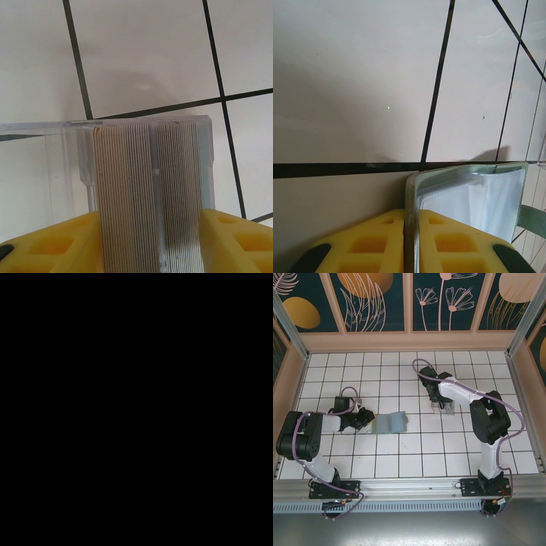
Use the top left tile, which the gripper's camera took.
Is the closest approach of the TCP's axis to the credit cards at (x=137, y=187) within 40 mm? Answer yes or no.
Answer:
yes
